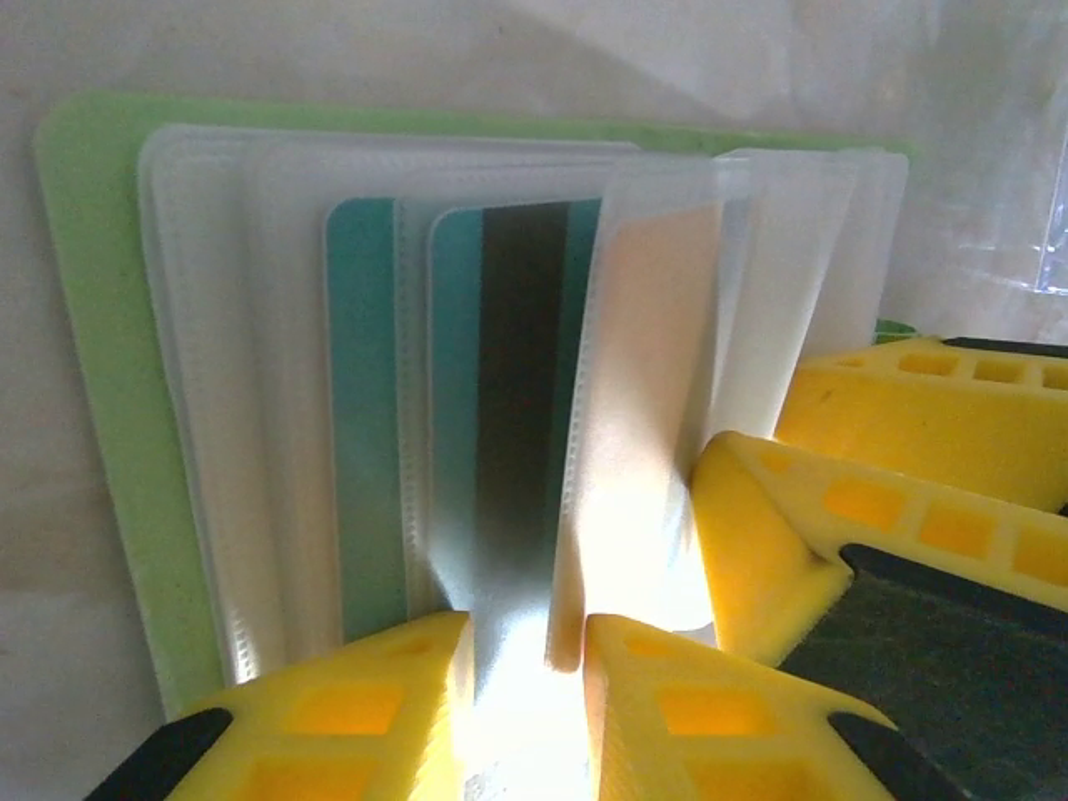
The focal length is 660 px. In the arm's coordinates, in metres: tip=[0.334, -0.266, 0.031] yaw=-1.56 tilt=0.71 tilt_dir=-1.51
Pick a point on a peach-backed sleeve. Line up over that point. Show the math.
Peach-backed sleeve: pixel (644, 419)
Going straight down, the gripper lands at: (490, 613)
Offset right in the image ≈ 0.030 m
Offset up in the image ≈ 0.024 m
Image right, in the arm's axes = (cos(yaw), sin(yaw)) = (cos(-1.56), sin(-1.56)) = (0.011, -1.000)
Image up, in the arm's axes = (-sin(yaw), cos(yaw)) = (1.000, 0.011)
Move = offset right × image right + offset up × image up = 0.030 × (0.011, -1.000) + 0.024 × (1.000, 0.011) = (0.024, -0.030) m
New position = tip + move = (0.334, -0.266) + (0.024, -0.030) = (0.358, -0.296) m
Length of the move = √(0.024² + (-0.030)²) = 0.038 m
Lined up already (within 0.02 m)? 0.038 ≥ 0.02, so no
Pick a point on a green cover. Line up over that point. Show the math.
Green cover: pixel (92, 334)
Going straight down, the gripper lands at: (490, 613)
Offset right in the image ≈ -0.040 m
Offset up in the image ≈ 0.050 m
Image right, in the arm's axes = (cos(yaw), sin(yaw)) = (cos(-1.56), sin(-1.56)) = (0.011, -1.000)
Image up, in the arm's axes = (-sin(yaw), cos(yaw)) = (1.000, 0.011)
Move = offset right × image right + offset up × image up = -0.040 × (0.011, -1.000) + 0.050 × (1.000, 0.011) = (0.050, 0.041) m
New position = tip + move = (0.334, -0.266) + (0.050, 0.041) = (0.384, -0.225) m
Length of the move = √(0.050² + 0.041²) = 0.065 m
Lined up already (within 0.02 m)? 0.065 ≥ 0.02, so no
